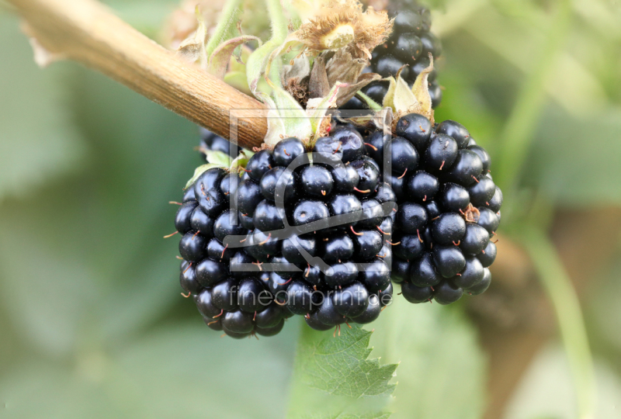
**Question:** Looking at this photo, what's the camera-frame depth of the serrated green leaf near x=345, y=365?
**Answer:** ~7.4 centimetres.

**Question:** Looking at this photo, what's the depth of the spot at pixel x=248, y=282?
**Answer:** ~6.5 centimetres.

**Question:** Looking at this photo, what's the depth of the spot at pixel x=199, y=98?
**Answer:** ~6.3 centimetres.

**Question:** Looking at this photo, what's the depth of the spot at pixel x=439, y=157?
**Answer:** ~6.4 centimetres.

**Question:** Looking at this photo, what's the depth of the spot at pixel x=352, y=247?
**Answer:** ~6.0 centimetres.

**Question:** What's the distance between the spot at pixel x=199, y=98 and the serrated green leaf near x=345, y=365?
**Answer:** ~3.8 centimetres.

